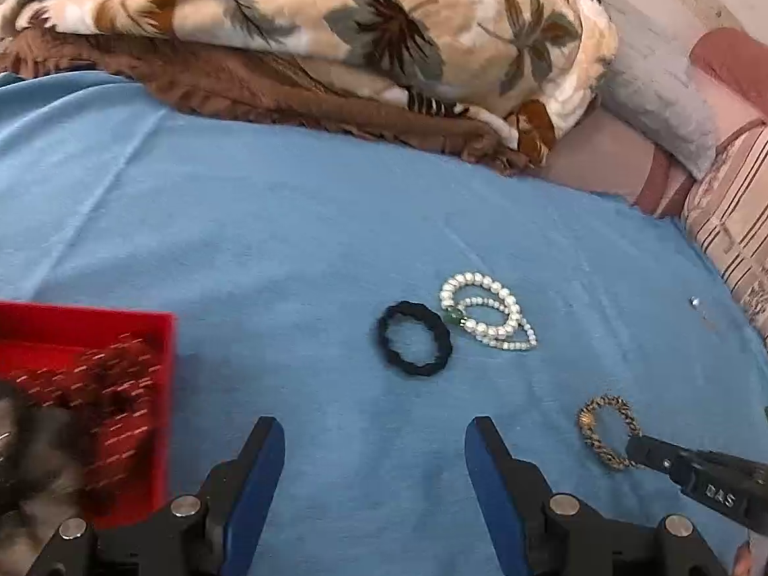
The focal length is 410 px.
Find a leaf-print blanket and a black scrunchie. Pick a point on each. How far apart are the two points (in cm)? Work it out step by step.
Leaf-print blanket: pixel (458, 13), depth: about 35.2 cm
Black scrunchie: pixel (407, 308), depth: about 28.4 cm
Difference in the image plane: about 34.3 cm
Depth difference = 35.2 - 28.4 = 6.8 cm
Distance = sqrt(difference in the image plane^2 + depth difference^2) = sqrt(34.3^2 + 6.8^2) = 35.0 cm
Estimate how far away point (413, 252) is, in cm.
33.4
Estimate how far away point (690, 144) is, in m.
0.521
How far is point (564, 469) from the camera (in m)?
0.238
